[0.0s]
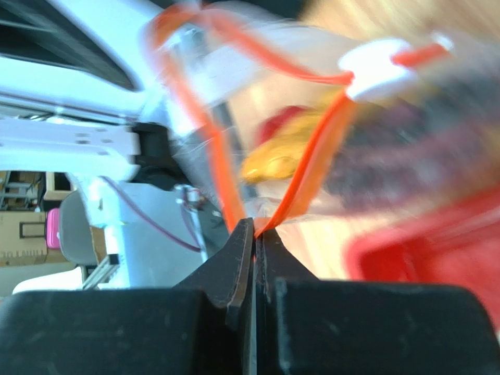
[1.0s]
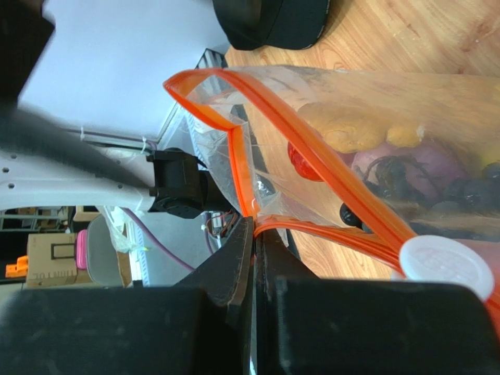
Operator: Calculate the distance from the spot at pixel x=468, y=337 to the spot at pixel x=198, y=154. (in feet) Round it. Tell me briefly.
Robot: Approximately 2 feet.
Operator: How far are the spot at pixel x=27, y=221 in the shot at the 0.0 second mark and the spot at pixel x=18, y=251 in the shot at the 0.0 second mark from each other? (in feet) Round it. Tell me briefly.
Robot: About 1 foot apart.
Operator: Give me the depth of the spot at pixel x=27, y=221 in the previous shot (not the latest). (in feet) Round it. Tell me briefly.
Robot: Around 11 feet.
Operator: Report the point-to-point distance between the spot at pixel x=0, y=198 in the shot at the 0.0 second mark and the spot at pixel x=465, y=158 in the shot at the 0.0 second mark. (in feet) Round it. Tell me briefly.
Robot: They're about 14 feet apart.
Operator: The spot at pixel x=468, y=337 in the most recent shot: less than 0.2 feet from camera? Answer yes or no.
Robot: Yes
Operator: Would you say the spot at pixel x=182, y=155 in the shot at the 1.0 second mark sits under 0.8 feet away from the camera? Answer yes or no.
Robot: No
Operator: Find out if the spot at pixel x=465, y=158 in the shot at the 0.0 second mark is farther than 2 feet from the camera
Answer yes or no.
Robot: No
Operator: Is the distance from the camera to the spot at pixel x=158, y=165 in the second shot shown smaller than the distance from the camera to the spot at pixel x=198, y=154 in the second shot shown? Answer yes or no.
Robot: Yes
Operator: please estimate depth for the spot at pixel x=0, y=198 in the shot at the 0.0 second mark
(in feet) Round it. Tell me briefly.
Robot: The depth is 12 feet.
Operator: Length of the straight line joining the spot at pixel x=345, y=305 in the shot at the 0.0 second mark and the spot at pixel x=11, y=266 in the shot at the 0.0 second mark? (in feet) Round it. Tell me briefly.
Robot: Around 13 feet.
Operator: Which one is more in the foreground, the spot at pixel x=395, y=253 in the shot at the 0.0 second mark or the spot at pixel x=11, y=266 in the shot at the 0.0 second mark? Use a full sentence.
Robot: The closer one is the spot at pixel x=395, y=253 in the shot at the 0.0 second mark.
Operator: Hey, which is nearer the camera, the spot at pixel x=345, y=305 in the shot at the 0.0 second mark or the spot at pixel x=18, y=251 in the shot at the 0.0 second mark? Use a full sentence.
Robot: That's the spot at pixel x=345, y=305 in the shot at the 0.0 second mark.
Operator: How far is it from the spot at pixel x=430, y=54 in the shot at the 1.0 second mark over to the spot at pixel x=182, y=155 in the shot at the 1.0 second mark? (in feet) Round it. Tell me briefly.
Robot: Around 1 foot, point to point.
